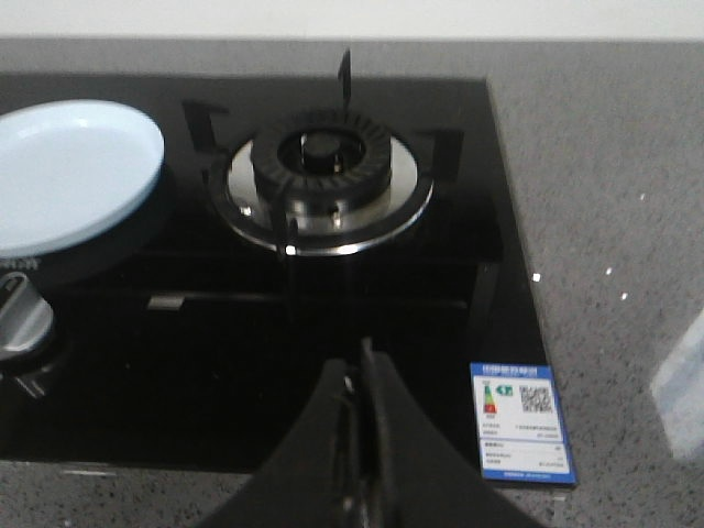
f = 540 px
Let me know whether the blue-bordered energy label exceeds 6 centimeters in width. Format: JSON
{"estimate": false}
Guess how far the blue-bordered energy label is from the lens. Use cm. Format: JSON
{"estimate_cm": 28.8}
real length of the blue-bordered energy label? Use cm. Format: JSON
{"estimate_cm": 6.6}
